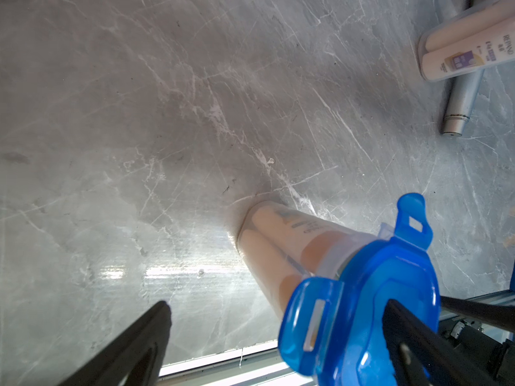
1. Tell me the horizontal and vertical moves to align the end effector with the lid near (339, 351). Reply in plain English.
Lining up the fingers on the lid near (339, 351) means moving them 2.5 centimeters right and 0.5 centimeters down.
